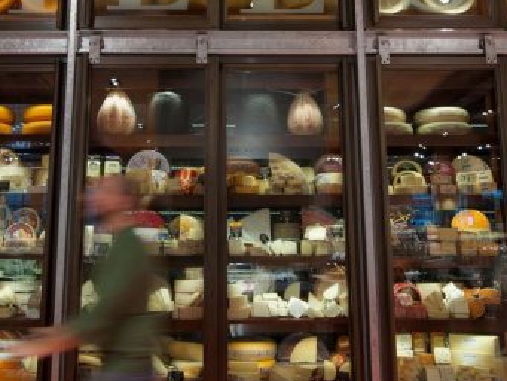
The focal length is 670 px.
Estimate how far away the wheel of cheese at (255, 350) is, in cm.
417.2
